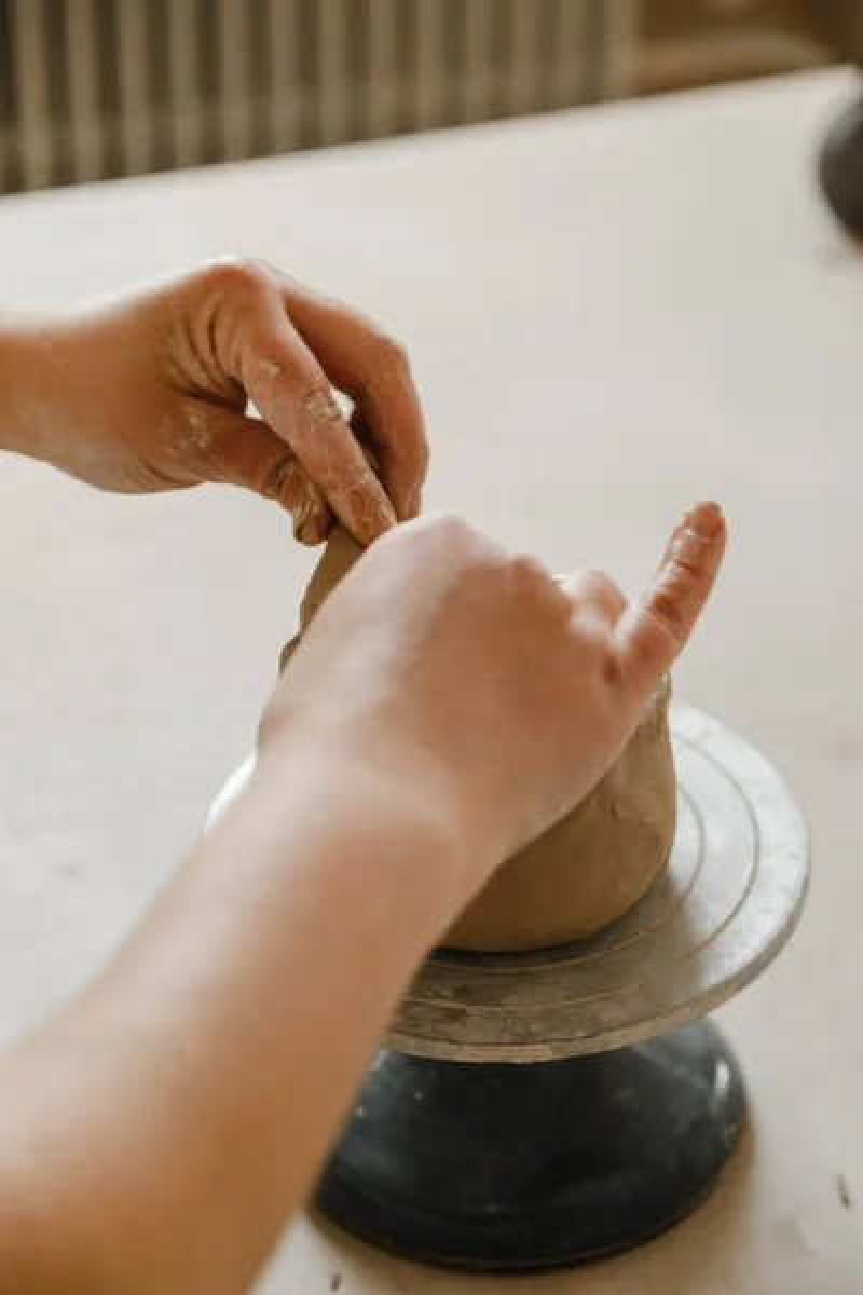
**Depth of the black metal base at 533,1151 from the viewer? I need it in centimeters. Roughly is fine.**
approximately 85 centimeters

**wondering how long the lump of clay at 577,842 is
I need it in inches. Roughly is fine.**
approximately 6 inches

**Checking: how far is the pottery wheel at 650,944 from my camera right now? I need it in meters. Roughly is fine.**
approximately 0.81 meters

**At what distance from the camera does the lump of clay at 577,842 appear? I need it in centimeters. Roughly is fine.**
approximately 82 centimeters

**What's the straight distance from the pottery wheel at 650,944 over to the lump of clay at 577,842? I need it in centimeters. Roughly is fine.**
approximately 4 centimeters

